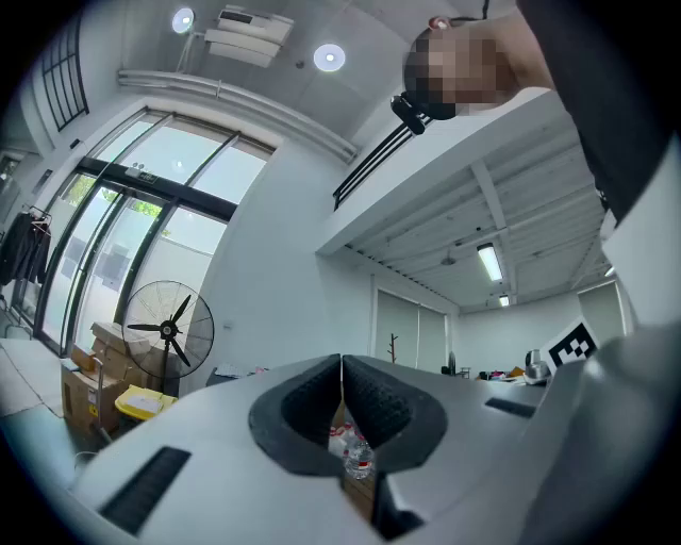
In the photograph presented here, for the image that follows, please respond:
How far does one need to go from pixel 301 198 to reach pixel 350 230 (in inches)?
53.01

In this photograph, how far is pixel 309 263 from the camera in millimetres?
2374

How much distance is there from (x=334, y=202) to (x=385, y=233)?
4.393ft

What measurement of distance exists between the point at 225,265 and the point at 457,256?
360.9 centimetres

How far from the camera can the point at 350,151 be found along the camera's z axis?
330.2 cm

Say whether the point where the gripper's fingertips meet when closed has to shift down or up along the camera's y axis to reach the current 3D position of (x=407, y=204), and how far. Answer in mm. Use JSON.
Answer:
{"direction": "up", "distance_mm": 874}

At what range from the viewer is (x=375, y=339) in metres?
2.73

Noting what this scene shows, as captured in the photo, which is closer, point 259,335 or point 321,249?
point 259,335

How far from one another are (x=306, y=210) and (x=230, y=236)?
131.5 cm

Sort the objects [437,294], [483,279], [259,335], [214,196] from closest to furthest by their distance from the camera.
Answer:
[259,335], [214,196], [483,279], [437,294]

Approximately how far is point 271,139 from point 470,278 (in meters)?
5.60

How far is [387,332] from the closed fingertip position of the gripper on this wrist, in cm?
335.8

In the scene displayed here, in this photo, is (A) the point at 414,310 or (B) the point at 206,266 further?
(A) the point at 414,310

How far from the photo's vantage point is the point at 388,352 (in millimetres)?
2956

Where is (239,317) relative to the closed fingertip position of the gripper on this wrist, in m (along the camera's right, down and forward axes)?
(-1.171, 0.467, 1.534)

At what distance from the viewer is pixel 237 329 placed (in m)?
1.60

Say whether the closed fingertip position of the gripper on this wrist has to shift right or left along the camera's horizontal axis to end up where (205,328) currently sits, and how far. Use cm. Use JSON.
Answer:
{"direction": "left", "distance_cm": 139.9}

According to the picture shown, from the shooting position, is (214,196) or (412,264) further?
(412,264)

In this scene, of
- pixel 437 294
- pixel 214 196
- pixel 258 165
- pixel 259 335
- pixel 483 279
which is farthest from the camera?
pixel 437 294

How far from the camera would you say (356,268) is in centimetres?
291.7

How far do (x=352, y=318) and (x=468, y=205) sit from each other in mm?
2304

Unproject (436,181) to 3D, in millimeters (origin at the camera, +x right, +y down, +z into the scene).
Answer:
(778, -741, 1085)

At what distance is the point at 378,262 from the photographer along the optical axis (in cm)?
319.5

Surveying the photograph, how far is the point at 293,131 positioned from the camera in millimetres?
2854

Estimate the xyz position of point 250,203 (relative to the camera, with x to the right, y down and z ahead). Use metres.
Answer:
(-1.307, -1.003, 2.051)

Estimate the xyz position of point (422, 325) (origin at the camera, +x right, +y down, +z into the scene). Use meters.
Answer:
(2.237, 1.428, 3.977)

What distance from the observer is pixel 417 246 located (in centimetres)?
249.7
